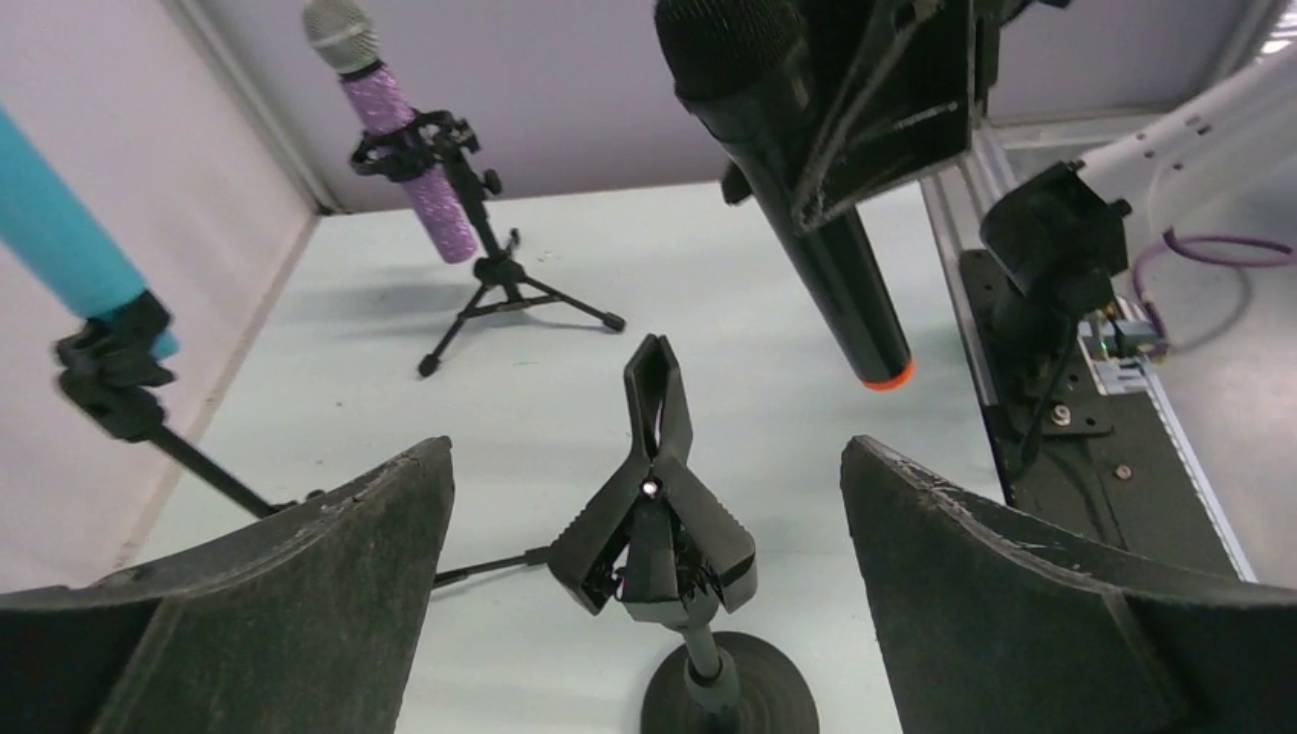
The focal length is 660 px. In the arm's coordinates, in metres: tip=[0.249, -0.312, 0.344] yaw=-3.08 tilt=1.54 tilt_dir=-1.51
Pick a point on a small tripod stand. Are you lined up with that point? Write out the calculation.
Small tripod stand: at (727, 687)
Spot straight below the gripper: (664, 501)
Gap right in the image ≈ 0.000 m
Gap up in the image ≈ -0.006 m
Image right, in the arm's axes = (cos(yaw), sin(yaw)) = (cos(-3.08), sin(-3.08)) = (-0.998, -0.062)
Image up, in the arm's axes = (-sin(yaw), cos(yaw)) = (0.062, -0.998)
Move = gap right × image right + gap up × image up = 0.000 × (-0.998, -0.062) + (-0.006) × (0.062, -0.998) = (0.000, 0.006) m
New position = tip + move = (0.249, -0.312) + (0.000, 0.006) = (0.249, -0.306) m
Length of the move = √(0.000² + 0.006²) = 0.006 m
Lined up (within 0.02 m)? 0.006 < 0.02, so yes
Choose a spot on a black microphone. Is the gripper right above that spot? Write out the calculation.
Black microphone: at (736, 49)
Spot straight below the gripper: (664, 501)
Gap right in the image ≈ 0.033 m
Gap up in the image ≈ 0.135 m
Image right, in the arm's axes = (cos(yaw), sin(yaw)) = (cos(-3.08), sin(-3.08)) = (-0.998, -0.062)
Image up, in the arm's axes = (-sin(yaw), cos(yaw)) = (0.062, -0.998)
Move = gap right × image right + gap up × image up = 0.033 × (-0.998, -0.062) + 0.135 × (0.062, -0.998) = (-0.025, -0.137) m
New position = tip + move = (0.249, -0.312) + (-0.025, -0.137) = (0.224, -0.449) m
Length of the move = √((-0.025)² + (-0.137)²) = 0.139 m
Lined up (within 0.02 m)? 0.139 ≥ 0.02, so no
